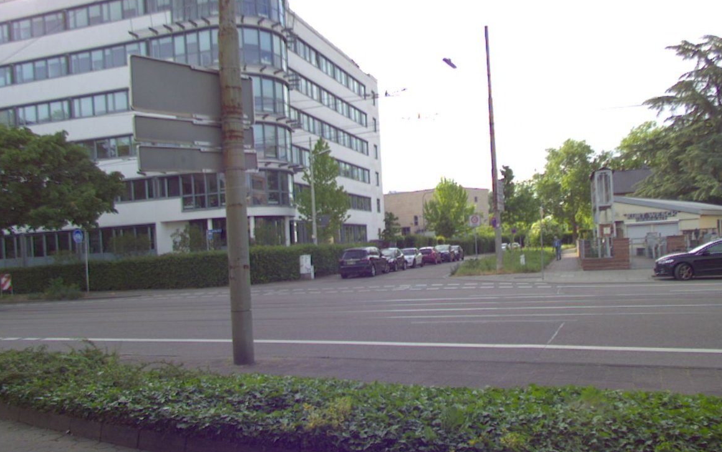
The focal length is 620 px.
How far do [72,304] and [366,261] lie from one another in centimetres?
1458

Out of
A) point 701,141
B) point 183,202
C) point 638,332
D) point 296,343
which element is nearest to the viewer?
point 638,332

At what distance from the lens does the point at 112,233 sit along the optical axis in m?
44.0

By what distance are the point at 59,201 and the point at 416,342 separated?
87.3 ft

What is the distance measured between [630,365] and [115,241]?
37.7 m

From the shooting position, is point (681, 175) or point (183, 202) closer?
point (183, 202)

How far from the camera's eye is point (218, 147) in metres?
9.44

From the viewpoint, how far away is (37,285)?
35859mm

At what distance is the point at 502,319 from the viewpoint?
13.8 m

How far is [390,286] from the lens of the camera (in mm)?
28052

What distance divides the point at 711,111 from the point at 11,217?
235 ft

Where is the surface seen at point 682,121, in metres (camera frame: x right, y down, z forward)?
(39.67, -12.46, 76.75)

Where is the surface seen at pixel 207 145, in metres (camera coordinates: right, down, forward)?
(-2.29, -1.16, 9.33)

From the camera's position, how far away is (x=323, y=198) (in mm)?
41443

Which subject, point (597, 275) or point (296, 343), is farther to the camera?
point (597, 275)

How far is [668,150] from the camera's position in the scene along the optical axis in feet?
260

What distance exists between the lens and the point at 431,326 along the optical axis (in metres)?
13.2

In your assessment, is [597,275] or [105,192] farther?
[105,192]

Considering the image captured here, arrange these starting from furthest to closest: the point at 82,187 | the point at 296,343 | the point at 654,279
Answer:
the point at 82,187 > the point at 654,279 > the point at 296,343

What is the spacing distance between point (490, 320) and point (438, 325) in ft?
3.84

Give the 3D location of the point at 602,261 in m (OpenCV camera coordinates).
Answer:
(11.07, 1.57, 28.21)

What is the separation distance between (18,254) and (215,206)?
46.4 feet

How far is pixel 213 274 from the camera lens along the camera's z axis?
32.1 meters
